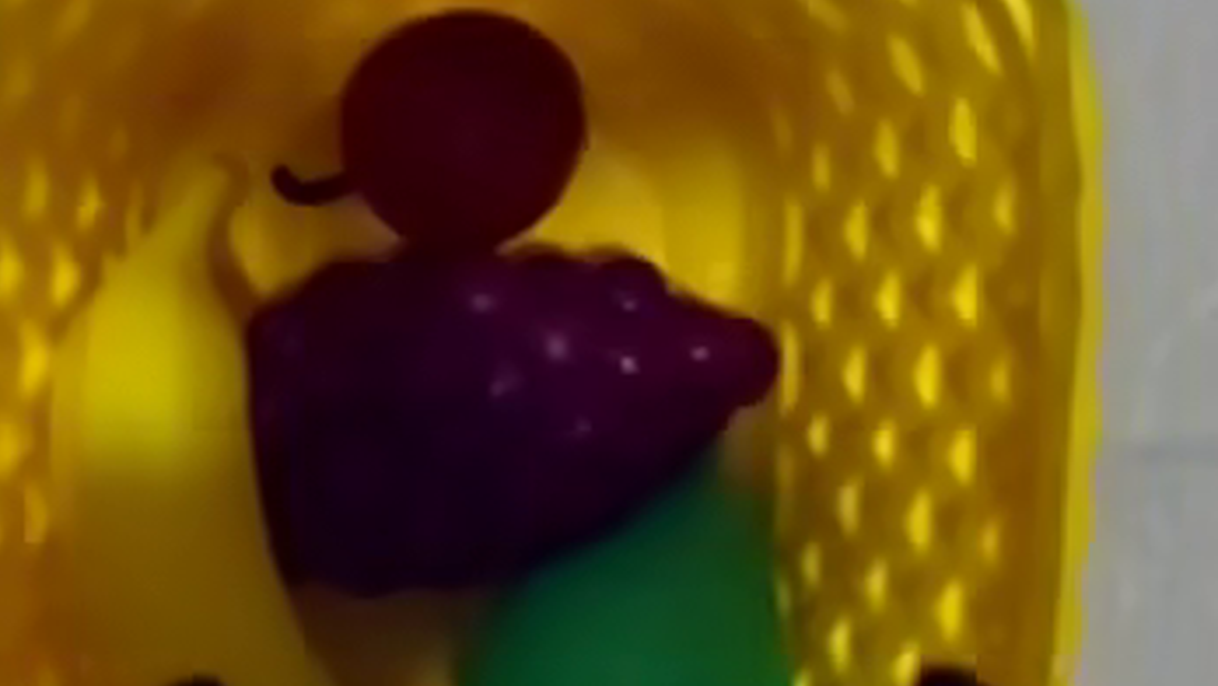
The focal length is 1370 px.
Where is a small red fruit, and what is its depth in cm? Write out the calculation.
Pixel: (460, 113)
Endpoints: (388, 227), (532, 29)
Span in the image = sqrt((532 - 388)^2 + (227 - 29)^2) = 245 px
Actual span: about 4.5 cm
Distance from the camera = focal length * actual span / span in the image = 1370 * 4.5 / 245 = 25.2 cm
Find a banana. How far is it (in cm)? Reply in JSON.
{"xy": [187, 544], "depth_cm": 21.1}
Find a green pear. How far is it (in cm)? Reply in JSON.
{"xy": [635, 677], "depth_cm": 23.4}
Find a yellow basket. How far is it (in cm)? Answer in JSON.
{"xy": [964, 285], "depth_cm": 23.6}
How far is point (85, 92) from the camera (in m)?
0.207
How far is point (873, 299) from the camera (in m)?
0.260
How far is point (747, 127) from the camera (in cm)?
28.1
